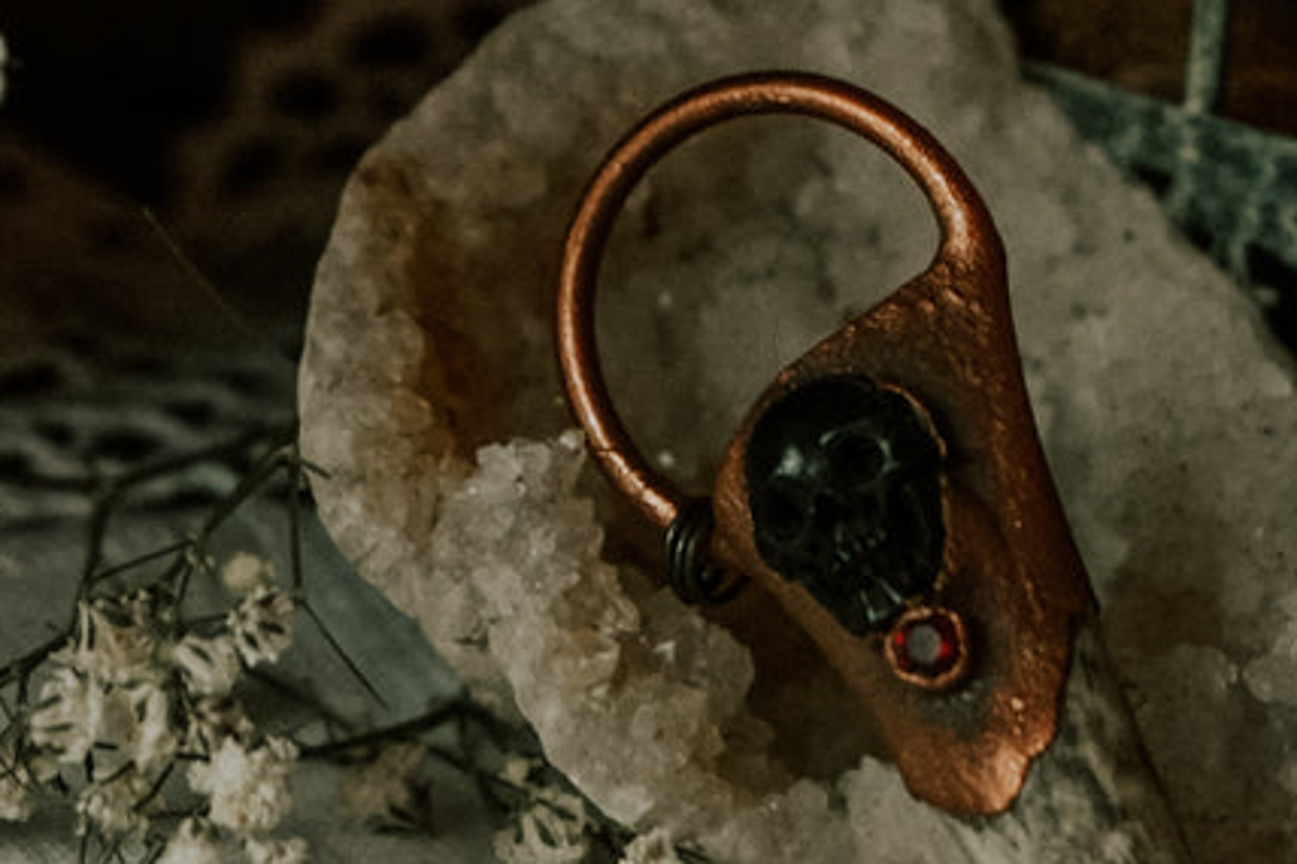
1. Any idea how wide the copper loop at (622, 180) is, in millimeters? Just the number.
29
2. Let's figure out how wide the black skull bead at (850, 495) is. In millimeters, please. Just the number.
12
